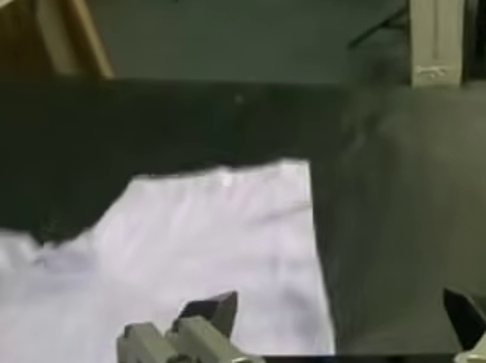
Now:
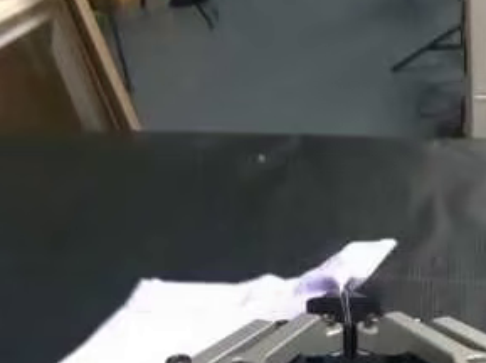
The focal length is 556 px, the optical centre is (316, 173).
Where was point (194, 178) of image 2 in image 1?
[188, 112]
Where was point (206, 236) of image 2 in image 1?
[200, 147]
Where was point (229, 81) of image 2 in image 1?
[193, 53]
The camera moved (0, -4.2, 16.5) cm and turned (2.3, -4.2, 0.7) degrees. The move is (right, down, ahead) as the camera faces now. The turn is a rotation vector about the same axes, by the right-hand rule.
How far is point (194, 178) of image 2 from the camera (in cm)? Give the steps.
Match in image 1: (188, 112)
Lens distortion: small
Corrected for the turn = (188, 112) rotated by (-2.3, 4.2, -0.7) degrees = (230, 136)
Parallax in y = 136 − 178 = -42 px
Pixels from centre = 136 − 173 = -37 px
Depth = (focal length × move down − pixels from centre × move ahead) ÷ parallax = (556 × (-4.2) − (-37) × 16.5) ÷ (-42) = (-2335.2 − (-610.5)) ÷ (-42) = -1724.7 ÷ (-42) = 41.1 cm
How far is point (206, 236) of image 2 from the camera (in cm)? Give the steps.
Match in image 1: (200, 147)
Lens distortion: small
Corrected for the turn = (200, 147) rotated by (-2.3, 4.2, -0.7) degrees = (242, 171)
Parallax in y = 171 − 236 = -65 px
Pixels from centre = 171 − 173 = -2 px
Depth = (focal length × move down − pixels from centre × move ahead) ÷ parallax = (556 × (-4.2) − (-2) × 16.5) ÷ (-65) = (-2335.2 − (-33)) ÷ (-65) = -2302.2 ÷ (-65) = 35.4 cm
